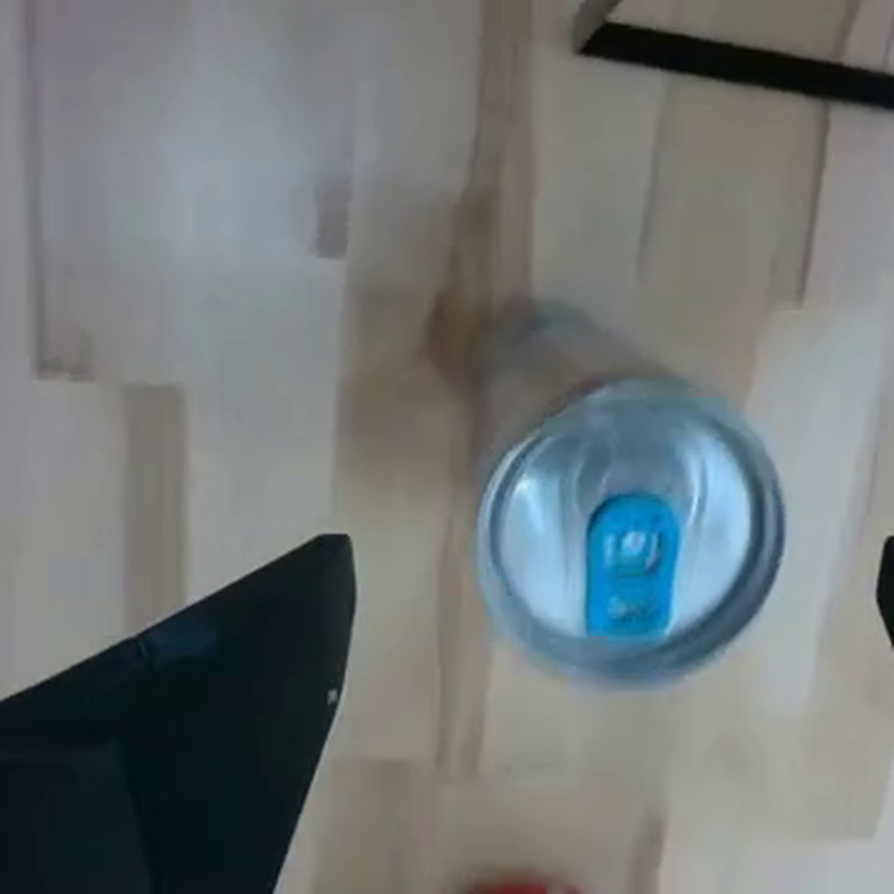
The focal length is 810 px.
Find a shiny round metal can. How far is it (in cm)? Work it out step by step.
Position in the image: (629, 507)
Edge pixels: (483, 495), (778, 495)
Size in the image = 778 − 483 = 295 px
Actual size ≈ 5.1 cm
Distance from the camera = focal length × actual size ÷ size in the image = 810 × 5.1 ÷ 295 = 14.0 cm
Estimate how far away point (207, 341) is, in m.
0.244
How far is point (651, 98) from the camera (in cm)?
24.4
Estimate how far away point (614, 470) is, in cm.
13.4
